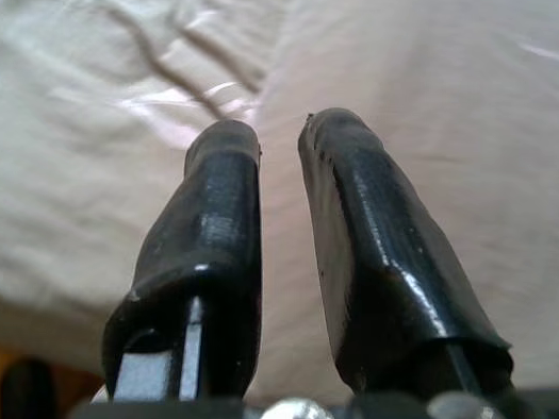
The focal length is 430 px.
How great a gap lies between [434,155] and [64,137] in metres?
0.270

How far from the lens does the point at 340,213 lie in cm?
6.8

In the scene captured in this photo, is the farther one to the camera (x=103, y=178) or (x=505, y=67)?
(x=103, y=178)

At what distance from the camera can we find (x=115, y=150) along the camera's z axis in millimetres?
312

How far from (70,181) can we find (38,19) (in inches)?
5.89

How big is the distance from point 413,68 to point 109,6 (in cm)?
28.2

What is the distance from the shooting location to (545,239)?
0.160m

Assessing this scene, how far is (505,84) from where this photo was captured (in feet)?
0.567

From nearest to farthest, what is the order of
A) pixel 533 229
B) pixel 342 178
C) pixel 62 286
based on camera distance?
pixel 342 178, pixel 533 229, pixel 62 286

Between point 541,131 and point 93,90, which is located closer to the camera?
point 541,131

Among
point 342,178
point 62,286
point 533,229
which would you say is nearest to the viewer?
point 342,178

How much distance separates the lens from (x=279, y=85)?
0.190 m

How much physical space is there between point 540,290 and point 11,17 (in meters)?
0.416

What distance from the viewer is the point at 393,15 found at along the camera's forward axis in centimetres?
19.3

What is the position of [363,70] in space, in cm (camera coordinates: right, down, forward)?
(3.7, -6.1, 18.5)

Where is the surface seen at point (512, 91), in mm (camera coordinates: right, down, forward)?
(95, -48, 171)

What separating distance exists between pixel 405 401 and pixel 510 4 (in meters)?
0.194

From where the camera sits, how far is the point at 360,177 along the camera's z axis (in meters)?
0.068

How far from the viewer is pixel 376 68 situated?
0.184 meters

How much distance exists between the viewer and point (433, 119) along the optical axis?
6.76 inches

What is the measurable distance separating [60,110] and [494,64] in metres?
0.298

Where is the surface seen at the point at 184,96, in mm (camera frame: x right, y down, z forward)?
(-73, -88, 324)

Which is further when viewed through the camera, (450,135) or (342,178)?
(450,135)
